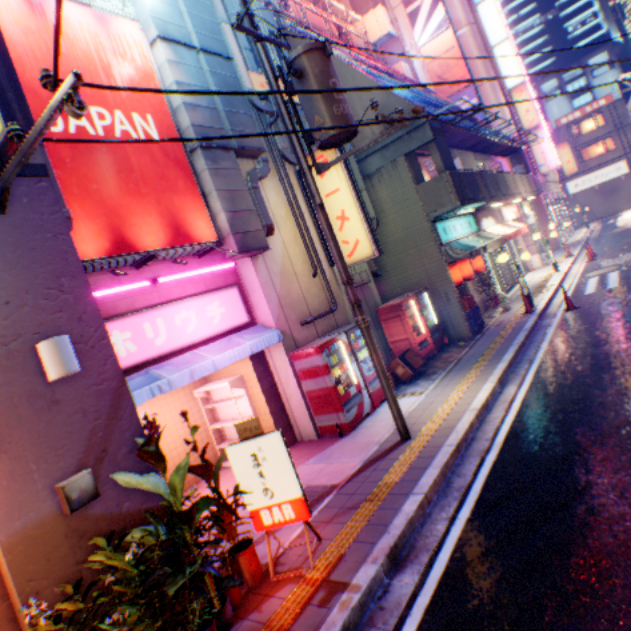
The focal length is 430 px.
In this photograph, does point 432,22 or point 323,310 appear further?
point 432,22

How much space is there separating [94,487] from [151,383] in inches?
120

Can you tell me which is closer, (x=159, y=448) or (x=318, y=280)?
(x=159, y=448)

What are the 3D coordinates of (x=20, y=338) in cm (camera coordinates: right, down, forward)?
(-312, 22, 461)

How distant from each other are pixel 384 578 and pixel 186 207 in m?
7.19

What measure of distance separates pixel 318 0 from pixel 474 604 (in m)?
42.2

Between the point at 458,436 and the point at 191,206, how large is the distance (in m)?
6.77

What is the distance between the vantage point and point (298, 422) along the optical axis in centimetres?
1043

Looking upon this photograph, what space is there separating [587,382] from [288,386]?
6.22 meters

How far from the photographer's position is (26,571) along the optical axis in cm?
423

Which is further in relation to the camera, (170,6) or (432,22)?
(432,22)

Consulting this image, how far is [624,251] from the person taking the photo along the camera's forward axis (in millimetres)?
20718

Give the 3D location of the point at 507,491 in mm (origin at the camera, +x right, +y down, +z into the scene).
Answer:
(2574, 2335, 5828)

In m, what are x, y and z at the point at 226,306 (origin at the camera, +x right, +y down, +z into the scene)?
(-2.00, -0.24, 9.64)

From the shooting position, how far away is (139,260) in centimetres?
807

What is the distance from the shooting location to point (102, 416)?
198 inches

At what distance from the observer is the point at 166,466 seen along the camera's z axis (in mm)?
4895

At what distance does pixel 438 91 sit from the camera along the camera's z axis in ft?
104

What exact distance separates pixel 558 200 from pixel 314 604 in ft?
147

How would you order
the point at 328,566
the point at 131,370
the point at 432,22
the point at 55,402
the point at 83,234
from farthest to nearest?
the point at 432,22 → the point at 131,370 → the point at 83,234 → the point at 328,566 → the point at 55,402

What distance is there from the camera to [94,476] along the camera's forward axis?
4.68 metres

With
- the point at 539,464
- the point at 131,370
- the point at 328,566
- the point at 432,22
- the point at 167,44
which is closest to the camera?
the point at 328,566

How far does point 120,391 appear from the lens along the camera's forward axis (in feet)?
17.2
